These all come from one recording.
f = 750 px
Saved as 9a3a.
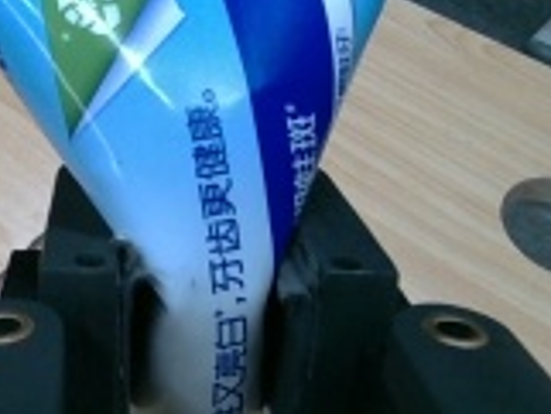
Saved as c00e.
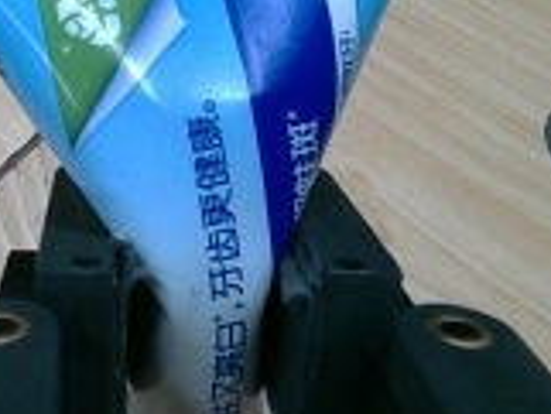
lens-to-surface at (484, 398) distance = 6.8cm
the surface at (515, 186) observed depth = 29.0cm
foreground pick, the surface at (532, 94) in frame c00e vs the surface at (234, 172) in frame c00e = The surface at (234, 172) in frame c00e
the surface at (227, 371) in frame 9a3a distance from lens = 8.7cm
